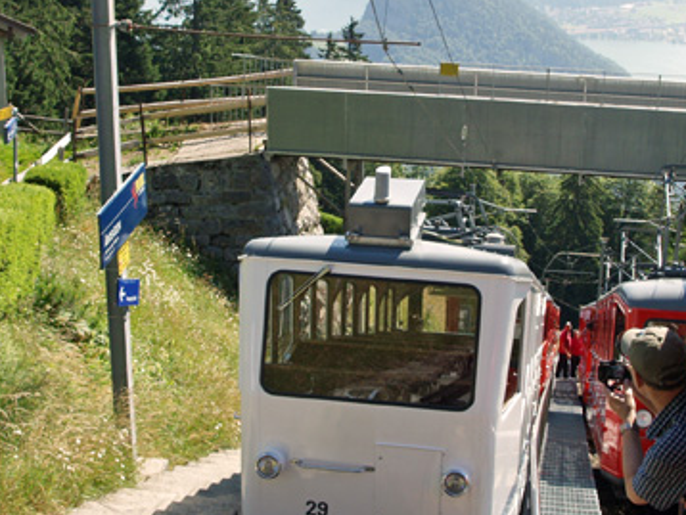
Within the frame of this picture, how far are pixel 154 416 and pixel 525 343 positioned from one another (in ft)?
17.1

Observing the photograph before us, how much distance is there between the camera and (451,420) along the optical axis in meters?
7.57

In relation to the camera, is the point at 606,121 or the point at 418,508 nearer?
the point at 418,508

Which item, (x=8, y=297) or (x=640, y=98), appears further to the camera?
(x=640, y=98)

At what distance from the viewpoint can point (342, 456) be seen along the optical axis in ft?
25.6

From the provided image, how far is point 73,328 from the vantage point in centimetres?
1414

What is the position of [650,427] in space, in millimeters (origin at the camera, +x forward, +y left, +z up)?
(4669, -1272, -704)

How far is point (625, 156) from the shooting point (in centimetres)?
2136

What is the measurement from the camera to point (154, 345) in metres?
14.8

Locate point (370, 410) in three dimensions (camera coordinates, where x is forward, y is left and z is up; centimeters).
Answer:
(768, -19, -103)

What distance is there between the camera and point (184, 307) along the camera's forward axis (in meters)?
17.0

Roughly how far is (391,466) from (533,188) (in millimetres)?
53066

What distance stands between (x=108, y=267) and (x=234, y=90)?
148 ft

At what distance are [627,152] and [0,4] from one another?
116ft

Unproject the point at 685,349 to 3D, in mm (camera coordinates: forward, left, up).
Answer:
(4638, -1410, -378)

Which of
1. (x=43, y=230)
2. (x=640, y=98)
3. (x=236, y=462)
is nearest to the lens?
(x=236, y=462)

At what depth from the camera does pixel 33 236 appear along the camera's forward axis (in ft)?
47.8

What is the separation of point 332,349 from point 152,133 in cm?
1591

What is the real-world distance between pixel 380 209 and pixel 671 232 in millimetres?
11424

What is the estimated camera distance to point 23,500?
862 cm

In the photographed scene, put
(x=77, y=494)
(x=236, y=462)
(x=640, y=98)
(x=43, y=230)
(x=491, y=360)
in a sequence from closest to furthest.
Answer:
1. (x=491, y=360)
2. (x=77, y=494)
3. (x=236, y=462)
4. (x=43, y=230)
5. (x=640, y=98)

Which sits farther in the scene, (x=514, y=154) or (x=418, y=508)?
(x=514, y=154)

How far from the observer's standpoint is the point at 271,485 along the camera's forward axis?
7.95m
